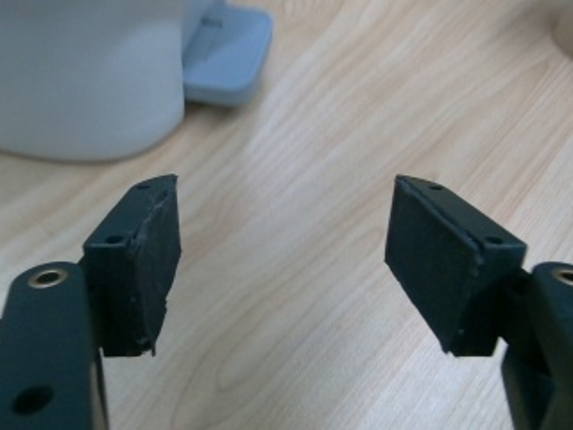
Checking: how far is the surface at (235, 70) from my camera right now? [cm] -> 19.4
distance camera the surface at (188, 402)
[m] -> 0.146
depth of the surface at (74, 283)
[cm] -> 7.0
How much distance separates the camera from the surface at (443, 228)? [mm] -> 86
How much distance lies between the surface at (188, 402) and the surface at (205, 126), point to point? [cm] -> 14.0
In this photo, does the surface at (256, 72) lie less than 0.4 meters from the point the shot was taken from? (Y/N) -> Y
